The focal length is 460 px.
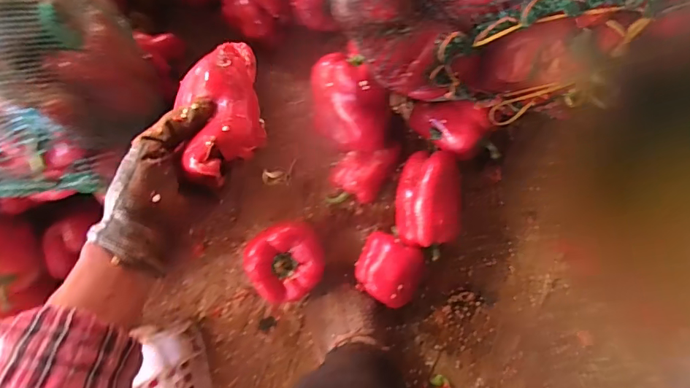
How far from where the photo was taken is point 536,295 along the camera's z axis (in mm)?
599

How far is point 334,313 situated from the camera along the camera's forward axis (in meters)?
0.582

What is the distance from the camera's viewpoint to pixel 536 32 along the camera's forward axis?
459mm

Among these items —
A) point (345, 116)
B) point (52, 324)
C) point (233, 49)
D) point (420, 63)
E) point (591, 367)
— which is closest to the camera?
point (52, 324)

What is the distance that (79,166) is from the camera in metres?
0.480

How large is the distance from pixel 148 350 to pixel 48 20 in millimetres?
361

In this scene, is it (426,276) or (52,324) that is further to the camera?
(426,276)

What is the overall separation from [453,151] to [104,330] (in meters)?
0.408

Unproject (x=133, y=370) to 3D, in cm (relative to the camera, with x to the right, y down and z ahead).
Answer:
(-15.0, 12.5, 32.6)

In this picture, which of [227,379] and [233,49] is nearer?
[233,49]

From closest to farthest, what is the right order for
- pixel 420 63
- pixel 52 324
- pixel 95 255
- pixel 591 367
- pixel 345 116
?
pixel 52 324 < pixel 95 255 < pixel 420 63 < pixel 345 116 < pixel 591 367

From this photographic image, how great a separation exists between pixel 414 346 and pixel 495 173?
0.248 meters

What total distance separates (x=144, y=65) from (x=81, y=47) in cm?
7.7

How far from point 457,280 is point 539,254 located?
0.111 m

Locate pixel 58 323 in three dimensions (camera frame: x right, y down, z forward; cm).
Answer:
(-17.8, 8.1, 28.4)

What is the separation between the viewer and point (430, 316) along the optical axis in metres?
0.607

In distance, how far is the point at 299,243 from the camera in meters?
0.568

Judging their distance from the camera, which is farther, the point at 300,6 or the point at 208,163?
the point at 300,6

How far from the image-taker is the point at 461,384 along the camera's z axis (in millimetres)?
598

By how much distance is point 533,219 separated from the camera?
61.0 centimetres

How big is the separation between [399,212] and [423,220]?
0.131 ft

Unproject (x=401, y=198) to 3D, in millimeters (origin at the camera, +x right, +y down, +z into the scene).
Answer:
(70, 6, 579)

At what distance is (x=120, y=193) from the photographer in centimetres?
33.3
